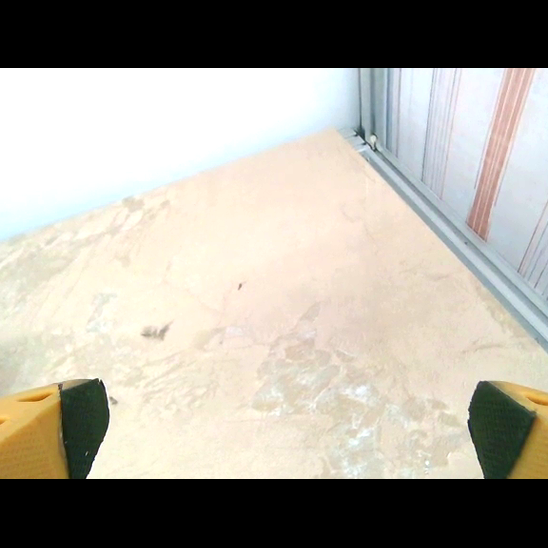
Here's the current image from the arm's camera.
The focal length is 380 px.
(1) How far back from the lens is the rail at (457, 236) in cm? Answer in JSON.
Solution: {"result_cm": 41.2}
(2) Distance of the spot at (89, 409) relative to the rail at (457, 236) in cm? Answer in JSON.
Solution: {"result_cm": 41.4}
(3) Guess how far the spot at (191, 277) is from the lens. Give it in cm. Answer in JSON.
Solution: {"result_cm": 43.2}
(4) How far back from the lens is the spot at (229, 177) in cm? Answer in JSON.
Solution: {"result_cm": 55.0}
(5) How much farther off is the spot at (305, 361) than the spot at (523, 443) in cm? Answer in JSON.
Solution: {"result_cm": 26.2}
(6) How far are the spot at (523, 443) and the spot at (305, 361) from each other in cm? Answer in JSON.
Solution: {"result_cm": 26.7}
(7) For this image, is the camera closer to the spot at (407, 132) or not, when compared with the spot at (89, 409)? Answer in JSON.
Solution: {"result": false}
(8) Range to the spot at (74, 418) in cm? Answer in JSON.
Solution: {"result_cm": 8.5}
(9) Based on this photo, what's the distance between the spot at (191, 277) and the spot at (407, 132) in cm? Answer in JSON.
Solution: {"result_cm": 35.7}
